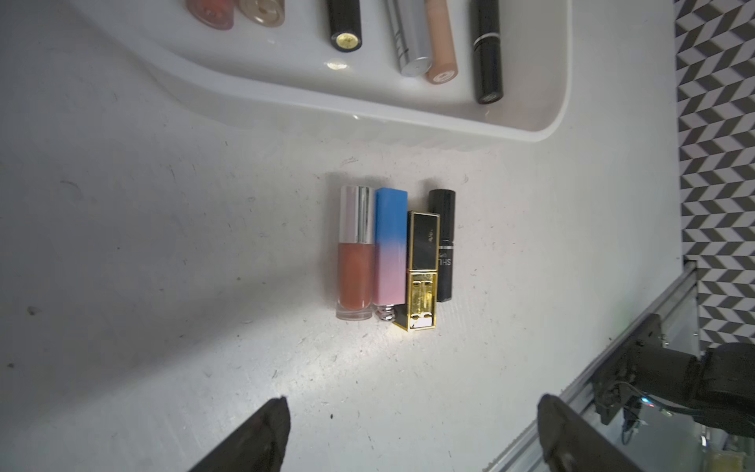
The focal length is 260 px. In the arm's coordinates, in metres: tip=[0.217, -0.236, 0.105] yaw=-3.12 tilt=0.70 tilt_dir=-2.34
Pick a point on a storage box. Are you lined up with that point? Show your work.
Storage box: pixel (367, 110)
Spot straight below the gripper: (328, 334)
Error right in the picture ≈ -0.001 m
Error up in the picture ≈ 0.110 m
Picture right, in the arm's axes = (cos(yaw), sin(yaw)) = (cos(-3.12), sin(-3.12)) = (-1.000, -0.022)
Picture up, in the arm's axes = (-sin(yaw), cos(yaw)) = (0.022, -1.000)
Move = error right × picture right + error up × picture up = -0.001 × (-1.000, -0.022) + 0.110 × (0.022, -1.000) = (0.003, -0.110) m
New position = tip + move = (0.217, -0.236) + (0.003, -0.110) = (0.220, -0.346) m
Length of the move = √(0.003² + (-0.110)²) = 0.110 m
Lined up (within 0.02 m)? 0.110 ≥ 0.02, so no
